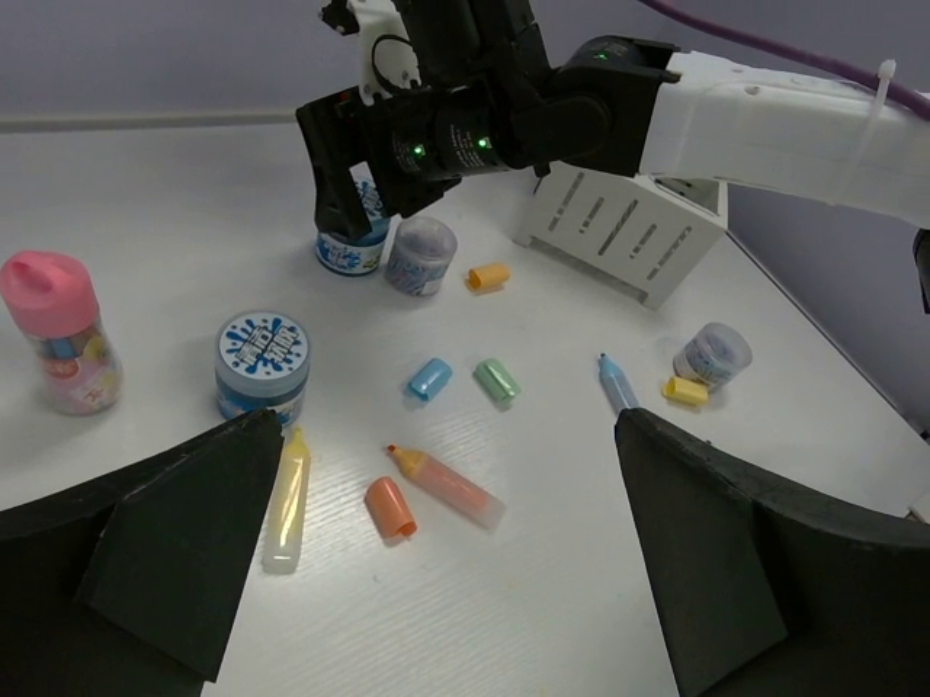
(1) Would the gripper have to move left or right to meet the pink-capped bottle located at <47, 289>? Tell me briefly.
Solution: Left for the pink-capped bottle located at <47, 289>.
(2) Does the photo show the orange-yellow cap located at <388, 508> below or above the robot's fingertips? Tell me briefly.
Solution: The orange-yellow cap located at <388, 508> appears below the robot's fingertips in the photo.
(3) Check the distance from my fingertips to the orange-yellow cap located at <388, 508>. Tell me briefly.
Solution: roughly 273 mm
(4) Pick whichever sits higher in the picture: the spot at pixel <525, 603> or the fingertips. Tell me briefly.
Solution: The fingertips are higher in the picture.
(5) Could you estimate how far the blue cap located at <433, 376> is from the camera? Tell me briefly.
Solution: 484 mm or so.
